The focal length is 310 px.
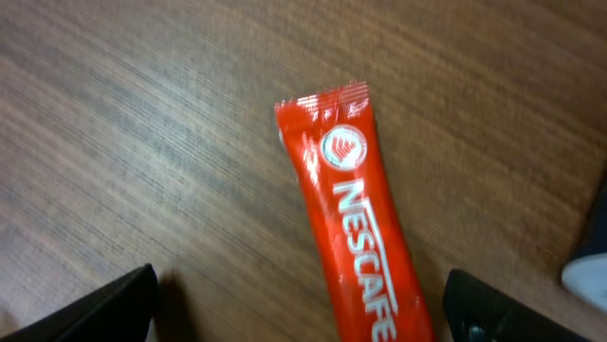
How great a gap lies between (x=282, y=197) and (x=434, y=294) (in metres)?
0.061

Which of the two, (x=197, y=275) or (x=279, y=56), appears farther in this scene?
(x=279, y=56)

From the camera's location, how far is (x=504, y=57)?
12.5 cm

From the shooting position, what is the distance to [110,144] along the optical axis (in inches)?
4.48

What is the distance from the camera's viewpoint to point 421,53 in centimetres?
12.5

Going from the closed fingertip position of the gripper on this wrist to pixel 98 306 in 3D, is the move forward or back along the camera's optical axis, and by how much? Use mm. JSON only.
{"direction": "back", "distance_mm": 26}

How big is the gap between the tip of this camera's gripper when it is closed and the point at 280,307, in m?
0.014

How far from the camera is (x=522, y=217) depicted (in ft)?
0.358

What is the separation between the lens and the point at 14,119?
0.116 meters

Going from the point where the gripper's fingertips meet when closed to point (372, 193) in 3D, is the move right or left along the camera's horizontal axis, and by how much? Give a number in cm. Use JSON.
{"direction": "right", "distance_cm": 2.4}

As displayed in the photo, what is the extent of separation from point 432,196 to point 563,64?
0.081 meters

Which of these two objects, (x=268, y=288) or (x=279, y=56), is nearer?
(x=268, y=288)

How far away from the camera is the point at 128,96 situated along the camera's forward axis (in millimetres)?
119

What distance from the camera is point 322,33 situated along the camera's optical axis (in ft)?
0.416

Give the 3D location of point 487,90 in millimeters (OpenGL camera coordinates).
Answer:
(74, 31, -121)

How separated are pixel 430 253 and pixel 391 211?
2.1cm

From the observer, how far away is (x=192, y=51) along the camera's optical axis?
0.406 feet

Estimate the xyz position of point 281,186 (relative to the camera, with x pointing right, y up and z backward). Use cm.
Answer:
(-0.7, -0.6, -11.1)

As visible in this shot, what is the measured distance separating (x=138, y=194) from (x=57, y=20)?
85 mm

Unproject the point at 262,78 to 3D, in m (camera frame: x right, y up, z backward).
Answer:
(-0.015, 0.036, -0.121)

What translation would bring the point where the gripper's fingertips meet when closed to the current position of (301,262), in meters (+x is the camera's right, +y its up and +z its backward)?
(0.000, 0.003, -0.010)

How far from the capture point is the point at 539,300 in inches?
4.02

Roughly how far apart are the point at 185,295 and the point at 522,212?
121mm

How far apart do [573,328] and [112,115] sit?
178 mm
